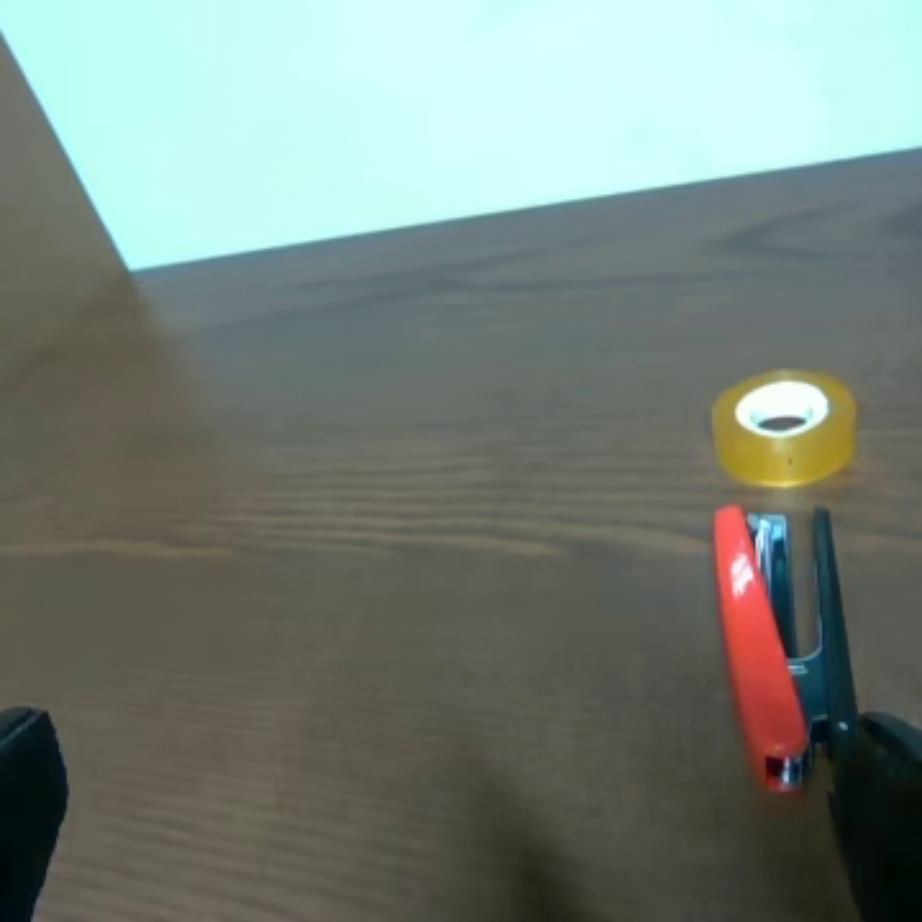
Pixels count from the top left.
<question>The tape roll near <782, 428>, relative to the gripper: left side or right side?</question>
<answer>Should be right.</answer>
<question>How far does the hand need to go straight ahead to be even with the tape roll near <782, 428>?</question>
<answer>Roughly 24.6 centimetres.</answer>
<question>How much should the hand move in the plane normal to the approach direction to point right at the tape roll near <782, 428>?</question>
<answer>It's 14.2 centimetres right and 6.7 centimetres down.</answer>
